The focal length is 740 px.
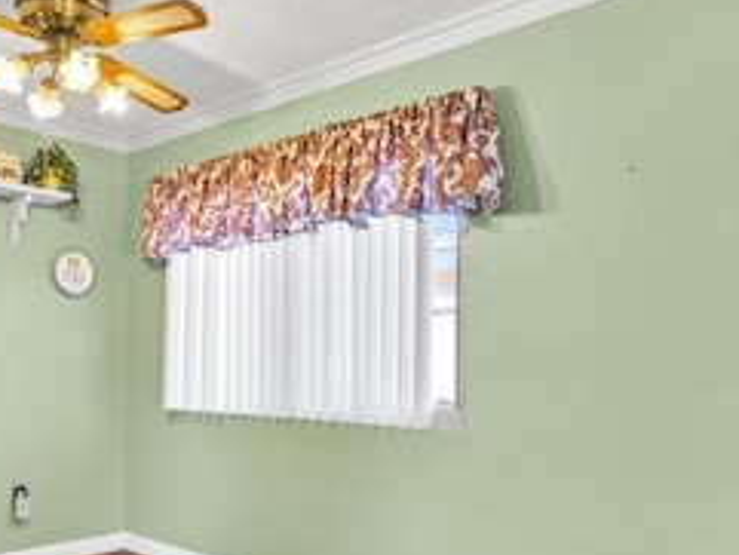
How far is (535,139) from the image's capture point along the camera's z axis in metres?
3.03

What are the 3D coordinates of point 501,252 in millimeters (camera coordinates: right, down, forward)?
(478, -66, 3046)

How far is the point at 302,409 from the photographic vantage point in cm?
349

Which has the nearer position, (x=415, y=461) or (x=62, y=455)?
(x=415, y=461)

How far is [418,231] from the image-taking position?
10.6ft

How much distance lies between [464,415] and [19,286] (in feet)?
8.25

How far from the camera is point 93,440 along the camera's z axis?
411 cm

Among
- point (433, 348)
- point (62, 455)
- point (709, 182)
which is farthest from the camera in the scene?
point (62, 455)

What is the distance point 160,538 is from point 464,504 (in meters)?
2.00

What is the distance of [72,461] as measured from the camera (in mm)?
3977

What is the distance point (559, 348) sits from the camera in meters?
2.86

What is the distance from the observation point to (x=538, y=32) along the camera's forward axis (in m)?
3.07

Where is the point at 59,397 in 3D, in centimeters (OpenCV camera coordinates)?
(-181, 70, 397)

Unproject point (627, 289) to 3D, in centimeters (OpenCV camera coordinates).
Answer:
(86, 7, 276)

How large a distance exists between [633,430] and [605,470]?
17 cm

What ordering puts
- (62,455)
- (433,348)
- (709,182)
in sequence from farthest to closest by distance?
(62,455) > (433,348) > (709,182)

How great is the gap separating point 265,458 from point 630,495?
5.75 ft

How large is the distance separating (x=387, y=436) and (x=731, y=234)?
1.49m

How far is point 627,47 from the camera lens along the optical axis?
113 inches

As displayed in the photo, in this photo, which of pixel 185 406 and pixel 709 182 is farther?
pixel 185 406

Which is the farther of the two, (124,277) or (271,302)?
(124,277)

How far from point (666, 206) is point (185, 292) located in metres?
2.41

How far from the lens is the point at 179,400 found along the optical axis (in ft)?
13.0
